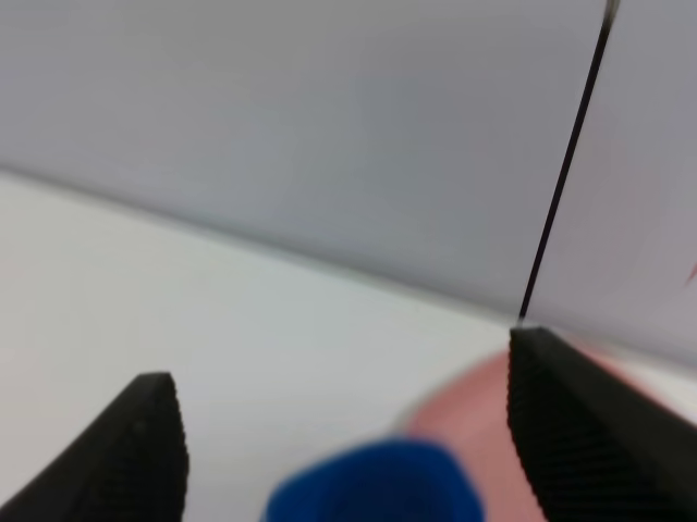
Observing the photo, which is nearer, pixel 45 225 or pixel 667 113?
pixel 667 113

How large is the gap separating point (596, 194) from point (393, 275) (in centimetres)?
14.4

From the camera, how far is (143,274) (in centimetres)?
45.8

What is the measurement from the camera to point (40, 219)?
50.3cm

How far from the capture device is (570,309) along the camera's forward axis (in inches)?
17.33

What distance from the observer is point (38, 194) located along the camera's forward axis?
0.525m

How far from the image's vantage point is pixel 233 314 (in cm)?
43.1

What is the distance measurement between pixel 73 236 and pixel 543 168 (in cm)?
33.4

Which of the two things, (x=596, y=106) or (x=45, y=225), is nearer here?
(x=596, y=106)

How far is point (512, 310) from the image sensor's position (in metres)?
0.440

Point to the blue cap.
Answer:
(376, 483)

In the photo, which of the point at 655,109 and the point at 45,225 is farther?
the point at 45,225

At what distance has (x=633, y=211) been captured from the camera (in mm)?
380

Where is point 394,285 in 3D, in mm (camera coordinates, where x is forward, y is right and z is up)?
(455, 34, -14)

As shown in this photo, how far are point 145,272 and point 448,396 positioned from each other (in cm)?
22.5

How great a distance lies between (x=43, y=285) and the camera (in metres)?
0.448

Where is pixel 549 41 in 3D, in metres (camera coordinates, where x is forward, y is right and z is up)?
(0.342, 0.105, 0.116)

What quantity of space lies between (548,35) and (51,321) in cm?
34.1
